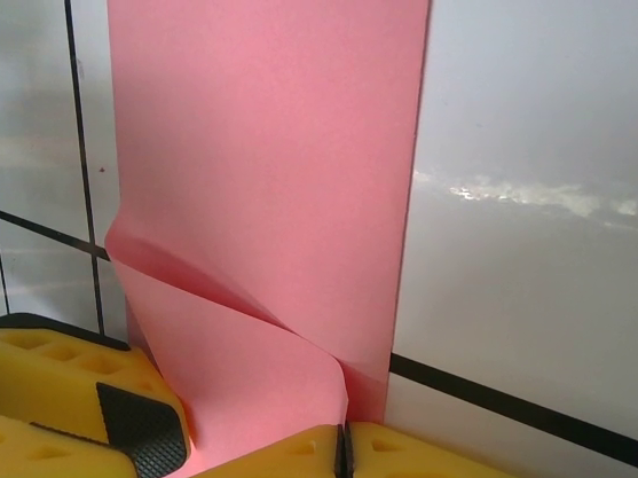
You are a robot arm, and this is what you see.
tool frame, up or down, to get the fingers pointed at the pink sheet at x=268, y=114 Move the gripper up.
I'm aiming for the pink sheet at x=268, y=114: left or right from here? For the pink sheet at x=268, y=114, it's left.
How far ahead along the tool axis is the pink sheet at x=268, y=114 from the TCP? Looks like 1.1 in.
